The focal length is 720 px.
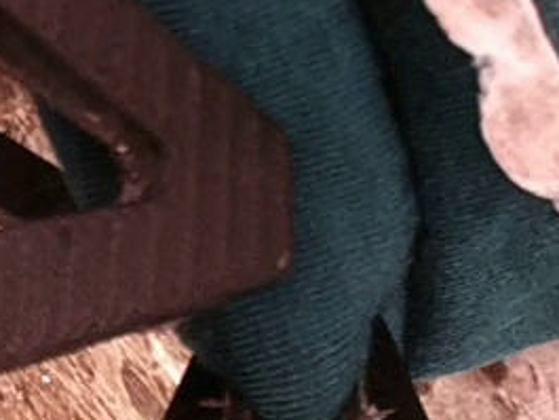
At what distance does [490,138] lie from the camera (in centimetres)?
7.1

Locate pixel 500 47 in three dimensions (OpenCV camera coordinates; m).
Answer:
(0.022, -0.015, 0.067)

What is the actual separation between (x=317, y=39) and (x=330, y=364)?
31 millimetres

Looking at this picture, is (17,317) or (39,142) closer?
(17,317)

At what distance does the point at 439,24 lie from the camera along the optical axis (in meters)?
0.069

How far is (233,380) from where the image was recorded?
0.219 feet

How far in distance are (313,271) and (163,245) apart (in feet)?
0.062

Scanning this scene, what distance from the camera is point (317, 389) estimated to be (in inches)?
2.73

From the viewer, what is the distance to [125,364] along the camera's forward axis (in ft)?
0.429

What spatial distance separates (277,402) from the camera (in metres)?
0.069

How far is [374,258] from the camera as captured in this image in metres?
0.072

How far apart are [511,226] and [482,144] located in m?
0.010

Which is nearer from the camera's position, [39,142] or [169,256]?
[169,256]

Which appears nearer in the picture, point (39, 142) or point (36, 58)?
point (36, 58)

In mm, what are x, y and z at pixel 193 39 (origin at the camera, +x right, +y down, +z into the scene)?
(-8, -15, 63)

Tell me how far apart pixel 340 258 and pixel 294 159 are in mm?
11

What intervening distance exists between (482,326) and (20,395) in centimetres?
11.3

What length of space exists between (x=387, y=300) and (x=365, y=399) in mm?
14

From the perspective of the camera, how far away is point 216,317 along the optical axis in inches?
2.66

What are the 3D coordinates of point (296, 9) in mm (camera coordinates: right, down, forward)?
(2, -18, 64)

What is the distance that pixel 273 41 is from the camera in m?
0.064
